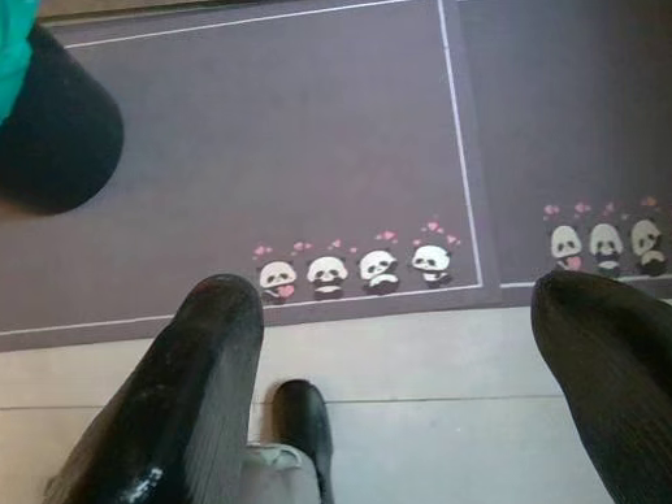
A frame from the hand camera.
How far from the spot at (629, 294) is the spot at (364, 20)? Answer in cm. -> 74.2 centimeters
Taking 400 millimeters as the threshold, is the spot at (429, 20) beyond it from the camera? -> yes
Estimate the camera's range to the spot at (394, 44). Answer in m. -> 0.732 meters
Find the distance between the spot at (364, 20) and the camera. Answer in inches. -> 29.3 inches
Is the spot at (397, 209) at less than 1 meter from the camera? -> yes
